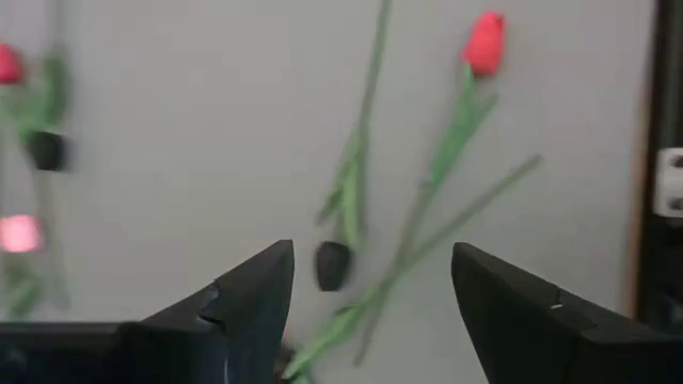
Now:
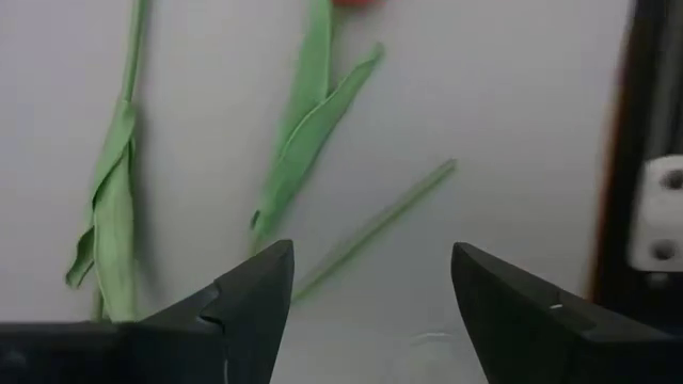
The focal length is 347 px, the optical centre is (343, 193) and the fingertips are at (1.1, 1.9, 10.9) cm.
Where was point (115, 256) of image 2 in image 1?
[350, 202]
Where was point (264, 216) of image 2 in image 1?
[428, 184]
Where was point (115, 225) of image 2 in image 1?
[352, 190]
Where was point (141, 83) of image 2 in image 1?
[367, 120]
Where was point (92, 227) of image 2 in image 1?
[340, 189]
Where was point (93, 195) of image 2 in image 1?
[342, 173]
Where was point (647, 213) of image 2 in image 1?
[662, 181]
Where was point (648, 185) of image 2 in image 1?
[662, 164]
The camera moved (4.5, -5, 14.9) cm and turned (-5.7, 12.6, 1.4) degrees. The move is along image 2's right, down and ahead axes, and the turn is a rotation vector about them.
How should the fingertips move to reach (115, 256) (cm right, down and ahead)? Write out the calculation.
Match in image 1: (350, 202)
Lens distortion: small
Corrected for the turn = (350, 202) rotated by (5.7, -12.6, -1.4) degrees = (272, 168)
Disparity in x = 272 - 115 = 157 px
Pixels from centre = 272 - 343 = -71 px
Depth = (focal length × move right - pixels from centre × move ahead) / disparity = (347 × 4.5 - (-71) × 14.9) / 157 = (1561.5 - (-1057.9)) / 157 = 2619.4 / 157 = 16.7 cm
Right of the camera = (x - centre x) × depth / focal length = (115 - 343) × 16.7 / 347 = -11.0 cm
Down from the camera = (y - centre y) × depth / focal length = (256 - 193) × 16.7 / 347 = 3.0 cm
Offset = (right, down, depth) - fingertips = (-11.0, 3.0, 16.7) - (1.1, 1.9, 10.9) = (-12.1, 1.1, 5.8) cm
Would closing now pinch that exact spot? no
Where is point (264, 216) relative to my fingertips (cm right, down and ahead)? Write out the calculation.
Match in image 1: (428, 184)
Lens distortion: small
Corrected for the turn = (428, 184) rotated by (5.7, -12.6, -1.4) degrees = (350, 149)
Disparity in x = 350 - 264 = 86 px
Pixels from centre = 350 - 343 = 7 px
Depth = (focal length × move right - pixels from centre × move ahead) / disparity = (347 × 4.5 - 7 × 14.9) / 86 = (1561.5 - 104.3) / 86 = 1457.2 / 86 = 16.9 cm
Right of the camera = (x - centre x) × depth / focal length = (264 - 343) × 16.9 / 347 = -3.8 cm
Down from the camera = (y - centre y) × depth / focal length = (216 - 193) × 16.9 / 347 = 1.1 cm
Offset = (right, down, depth) - fingertips = (-3.8, 1.1, 16.9) - (1.1, 1.9, 10.9) = (-4.9, -0.8, 6.0) cm
Would closing now pinch that exact spot? no
